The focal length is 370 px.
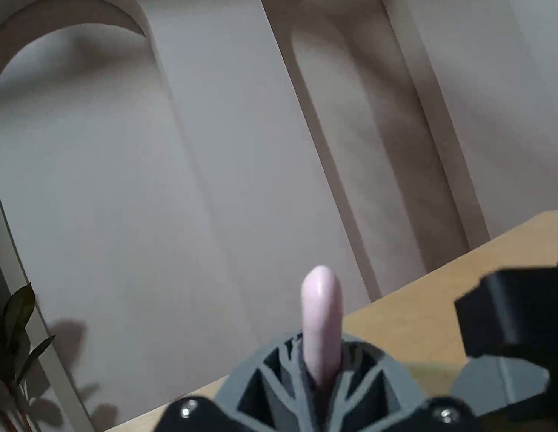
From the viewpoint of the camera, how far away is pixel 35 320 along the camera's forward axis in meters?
1.543

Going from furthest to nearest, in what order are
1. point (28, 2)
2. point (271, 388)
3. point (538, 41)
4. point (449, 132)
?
point (538, 41), point (449, 132), point (28, 2), point (271, 388)

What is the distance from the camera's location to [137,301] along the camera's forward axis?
1.686m

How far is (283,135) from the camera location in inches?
69.30

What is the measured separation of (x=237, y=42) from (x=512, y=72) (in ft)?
5.931

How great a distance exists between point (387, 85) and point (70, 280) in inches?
78.03

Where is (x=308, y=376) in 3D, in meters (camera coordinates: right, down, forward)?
(0.008, 0.046, 0.101)

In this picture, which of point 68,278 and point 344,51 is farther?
point 344,51

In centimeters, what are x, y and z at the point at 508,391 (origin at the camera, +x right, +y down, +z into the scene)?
(9.3, 7.2, 13.0)

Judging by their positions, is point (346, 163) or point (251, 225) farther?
point (346, 163)

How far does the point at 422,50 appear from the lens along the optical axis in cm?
204.7

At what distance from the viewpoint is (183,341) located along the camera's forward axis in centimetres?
171.3

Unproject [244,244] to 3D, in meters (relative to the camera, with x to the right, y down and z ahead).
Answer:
(-0.163, 0.129, 1.698)

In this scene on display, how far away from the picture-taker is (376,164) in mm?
2098

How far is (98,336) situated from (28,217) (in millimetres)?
608

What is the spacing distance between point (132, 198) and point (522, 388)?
5.797 feet

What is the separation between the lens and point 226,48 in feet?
5.578

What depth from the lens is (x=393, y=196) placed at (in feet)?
6.895

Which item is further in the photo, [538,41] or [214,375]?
[538,41]

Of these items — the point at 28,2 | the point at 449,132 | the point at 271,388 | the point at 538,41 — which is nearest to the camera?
the point at 271,388

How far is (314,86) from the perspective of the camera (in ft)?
6.668

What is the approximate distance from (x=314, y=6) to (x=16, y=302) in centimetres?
205.7

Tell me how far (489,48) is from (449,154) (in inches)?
30.80
